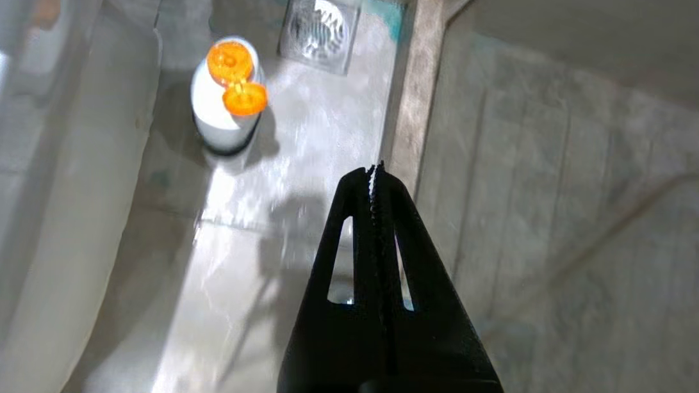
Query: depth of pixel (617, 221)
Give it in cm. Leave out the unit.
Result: 71.0
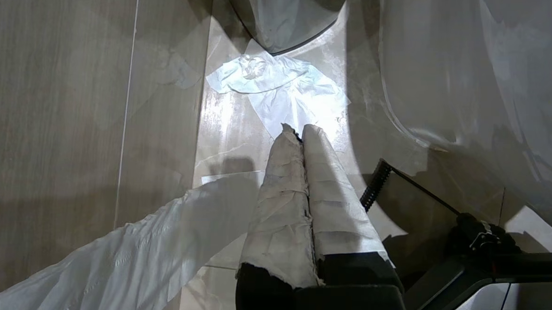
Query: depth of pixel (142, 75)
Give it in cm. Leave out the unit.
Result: 35.5
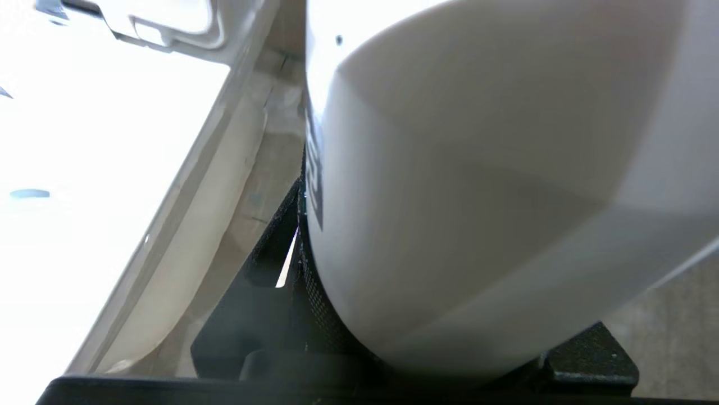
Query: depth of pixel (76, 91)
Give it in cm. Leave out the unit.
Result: 27.9
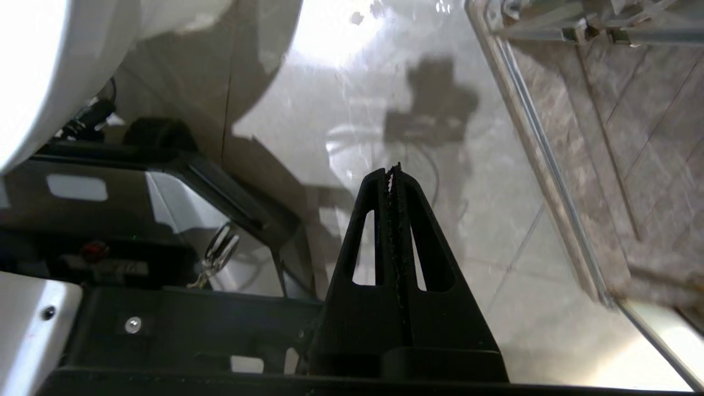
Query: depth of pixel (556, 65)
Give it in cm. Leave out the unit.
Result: 57.9
